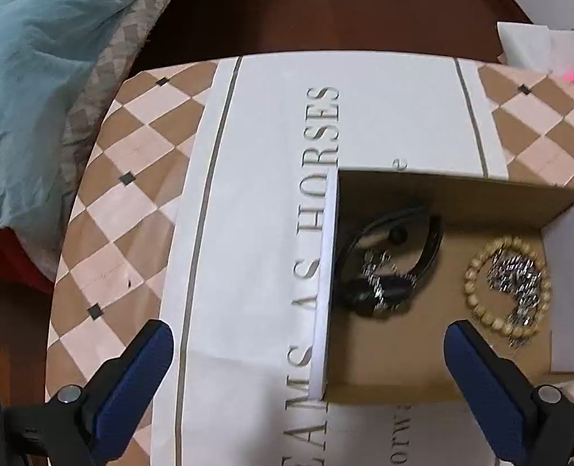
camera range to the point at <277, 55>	12.5 in
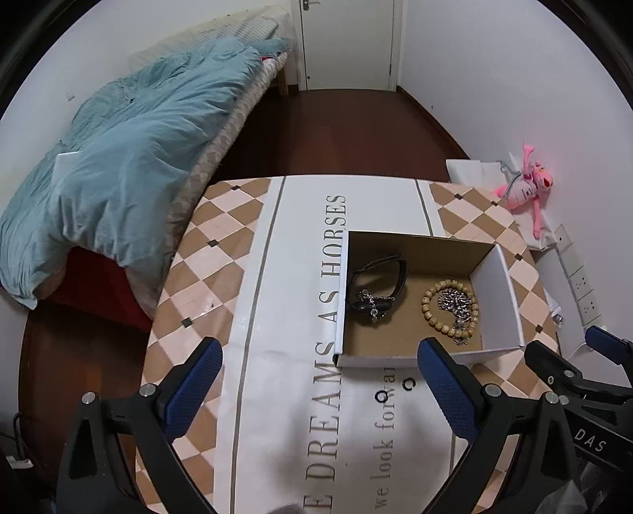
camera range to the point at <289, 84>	70.1 in
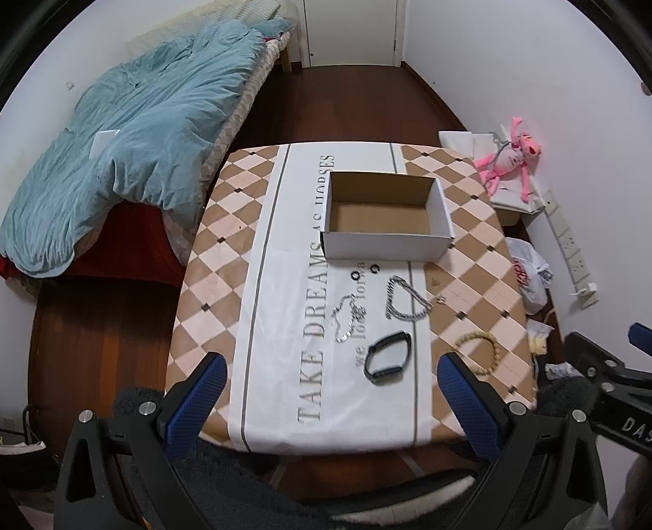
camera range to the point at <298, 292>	14.5 in
